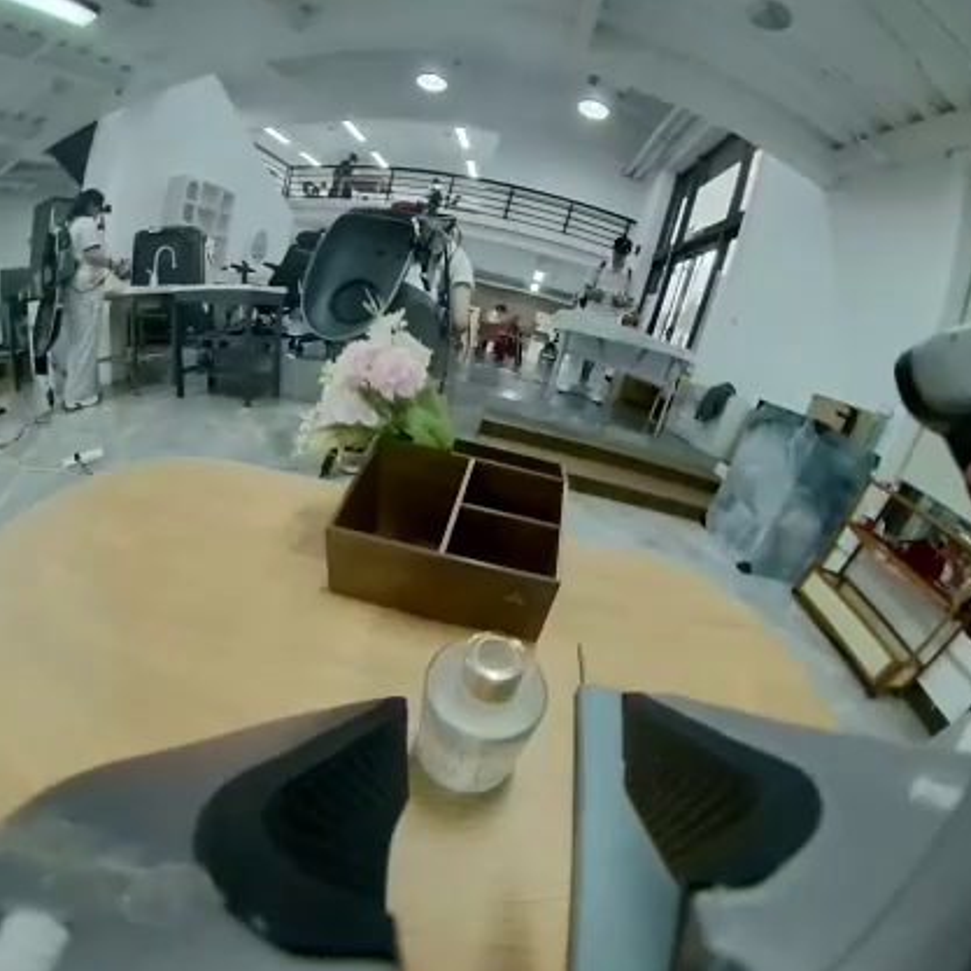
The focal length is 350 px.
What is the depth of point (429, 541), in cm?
36.4
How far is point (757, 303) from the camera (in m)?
2.202
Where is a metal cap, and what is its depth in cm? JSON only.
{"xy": [494, 664], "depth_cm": 15.7}
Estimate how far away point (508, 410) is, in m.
2.235
